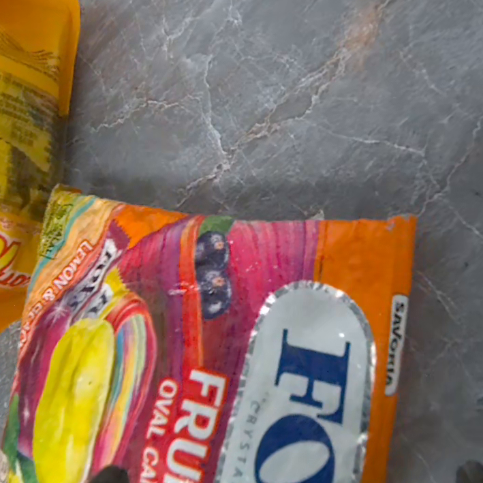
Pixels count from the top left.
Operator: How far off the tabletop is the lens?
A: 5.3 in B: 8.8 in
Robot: A
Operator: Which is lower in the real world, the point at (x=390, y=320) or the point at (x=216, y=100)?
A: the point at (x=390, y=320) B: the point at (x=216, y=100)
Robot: B
